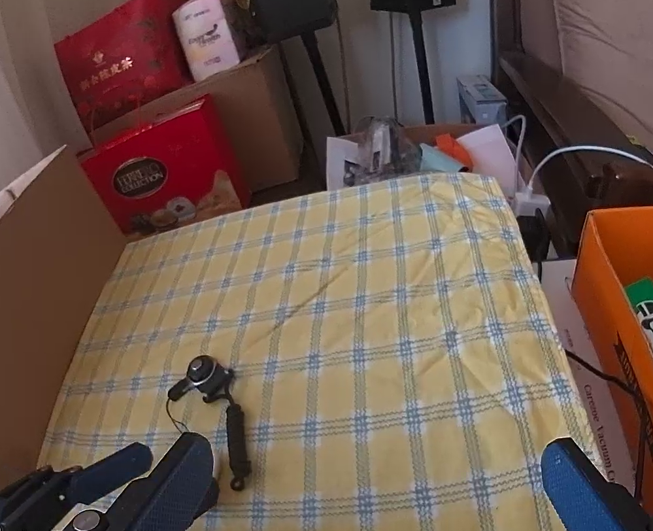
the depth at the red bag at [123, 59]? In centimeters, please.
60.1
the depth at the red gift box at [168, 177]? In centimeters, please.
67.8
the depth at the surface at [151, 317]? In centimeters, please.
33.1
the depth at the orange box at [603, 305]? In centimeters, please.
25.4
the depth at the surface at [448, 57]? In centimeters, please.
94.5
the depth at the surface at [289, 352]? In centimeters, please.
26.2
between the surface at [514, 39] and the surface at [442, 259] which is further from camera
surface at [514, 39]
Taking the surface at [494, 352] as the closer one, how much farther is the surface at [441, 114]? In centimeters, please.
83.4
